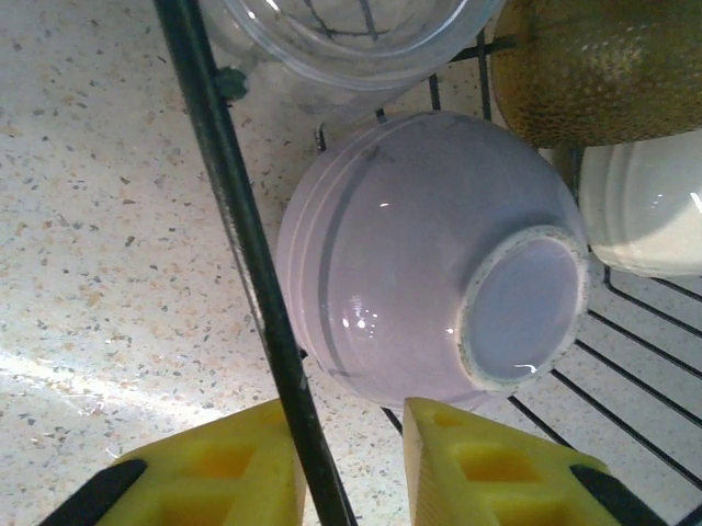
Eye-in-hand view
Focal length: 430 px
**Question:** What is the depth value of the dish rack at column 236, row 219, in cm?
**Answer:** 5.9 cm

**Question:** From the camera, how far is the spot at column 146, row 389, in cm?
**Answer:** 17.1 cm

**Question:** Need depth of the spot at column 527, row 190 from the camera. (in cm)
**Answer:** 11.9 cm

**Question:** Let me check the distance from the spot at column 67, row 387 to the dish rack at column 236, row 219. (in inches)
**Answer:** 5.7 in

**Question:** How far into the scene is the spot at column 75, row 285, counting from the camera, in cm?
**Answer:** 15.2 cm

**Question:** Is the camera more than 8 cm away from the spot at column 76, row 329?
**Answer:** yep

